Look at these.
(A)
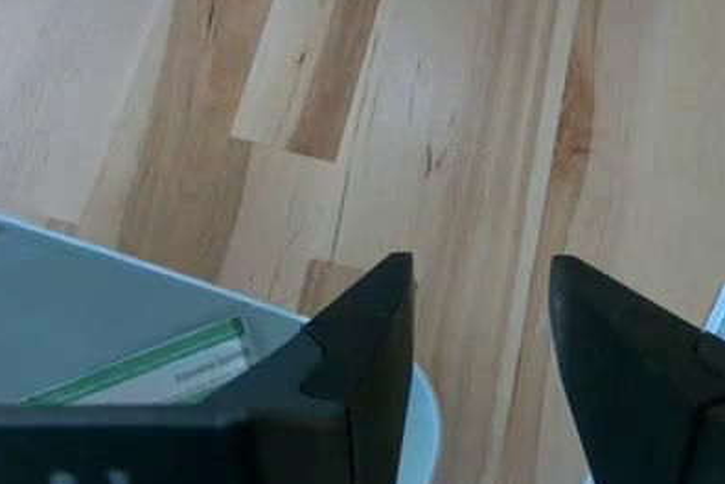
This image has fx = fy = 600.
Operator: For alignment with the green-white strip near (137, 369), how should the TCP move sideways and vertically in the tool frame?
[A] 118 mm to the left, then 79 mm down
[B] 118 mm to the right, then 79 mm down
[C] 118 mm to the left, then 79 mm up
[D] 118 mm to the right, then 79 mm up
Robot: A
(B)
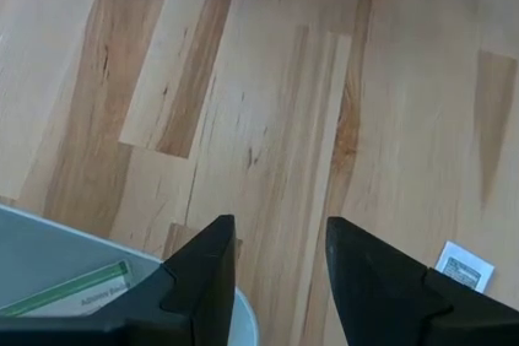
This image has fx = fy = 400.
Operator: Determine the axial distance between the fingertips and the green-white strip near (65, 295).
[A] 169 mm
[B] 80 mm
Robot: B
